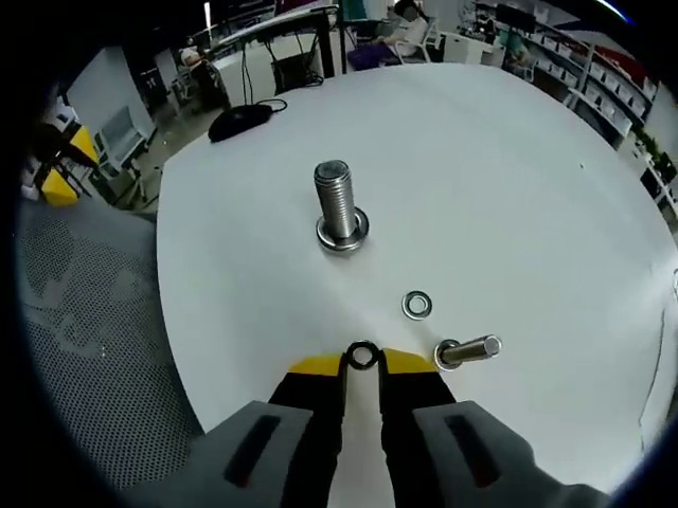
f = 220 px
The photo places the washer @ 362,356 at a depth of twelve centimetres.
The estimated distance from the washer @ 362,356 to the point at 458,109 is thirty-seven centimetres.
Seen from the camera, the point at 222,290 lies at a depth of fifteen centimetres.
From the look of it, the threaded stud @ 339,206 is twelve centimetres from the camera.
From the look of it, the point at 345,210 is thirteen centimetres from the camera.
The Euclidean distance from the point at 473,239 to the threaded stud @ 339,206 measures eleven centimetres.
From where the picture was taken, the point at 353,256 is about sixteen centimetres away.
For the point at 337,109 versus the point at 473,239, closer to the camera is the point at 473,239.
